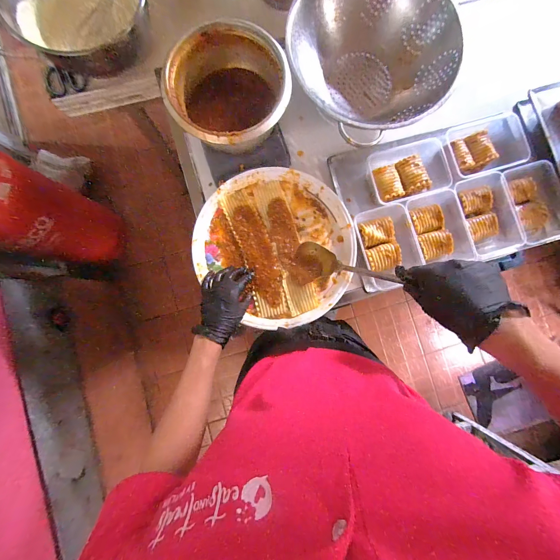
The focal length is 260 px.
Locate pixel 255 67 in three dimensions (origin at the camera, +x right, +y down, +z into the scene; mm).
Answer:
(-52, -458, 567)

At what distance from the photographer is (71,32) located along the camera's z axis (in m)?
0.61

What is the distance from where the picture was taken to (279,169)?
59.2 cm

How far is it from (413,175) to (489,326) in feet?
1.40

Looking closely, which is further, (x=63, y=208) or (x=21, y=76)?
(x=21, y=76)

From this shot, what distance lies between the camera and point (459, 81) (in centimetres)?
80.3

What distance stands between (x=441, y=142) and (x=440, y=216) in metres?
0.17

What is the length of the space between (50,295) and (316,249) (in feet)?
3.17

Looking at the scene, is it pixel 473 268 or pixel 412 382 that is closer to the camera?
pixel 473 268

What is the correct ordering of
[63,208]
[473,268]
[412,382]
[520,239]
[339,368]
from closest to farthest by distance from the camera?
[473,268]
[339,368]
[520,239]
[63,208]
[412,382]

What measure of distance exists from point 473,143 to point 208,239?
643 mm

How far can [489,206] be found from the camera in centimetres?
58.9

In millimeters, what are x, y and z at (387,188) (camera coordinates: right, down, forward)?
(239, -203, 586)

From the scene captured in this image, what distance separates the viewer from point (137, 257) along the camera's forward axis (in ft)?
4.51

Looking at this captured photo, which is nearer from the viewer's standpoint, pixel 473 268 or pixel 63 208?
pixel 473 268

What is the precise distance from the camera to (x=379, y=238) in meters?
0.58

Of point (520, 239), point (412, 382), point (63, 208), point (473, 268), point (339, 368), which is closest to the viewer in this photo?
point (473, 268)

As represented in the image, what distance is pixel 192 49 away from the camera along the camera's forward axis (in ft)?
1.70

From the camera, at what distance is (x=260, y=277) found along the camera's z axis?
1.918 ft

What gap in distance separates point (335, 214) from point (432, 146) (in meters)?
0.27

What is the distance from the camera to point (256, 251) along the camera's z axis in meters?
0.59

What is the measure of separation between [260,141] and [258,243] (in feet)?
0.76

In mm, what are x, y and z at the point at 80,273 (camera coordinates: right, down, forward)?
(-810, -25, 1071)
